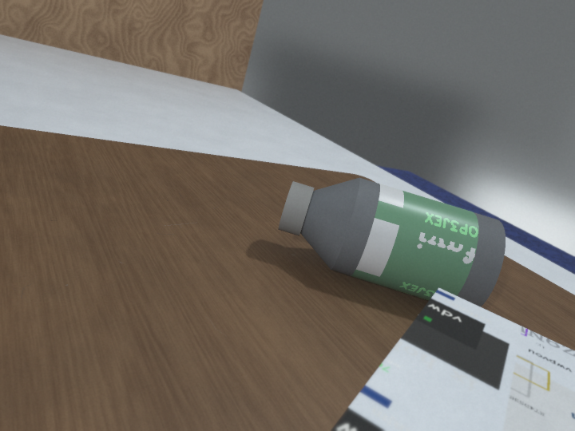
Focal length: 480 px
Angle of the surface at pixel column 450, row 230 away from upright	46°
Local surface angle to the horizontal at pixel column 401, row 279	61°
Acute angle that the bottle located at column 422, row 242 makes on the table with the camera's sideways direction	7°
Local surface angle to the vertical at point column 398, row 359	90°
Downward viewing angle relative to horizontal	18°
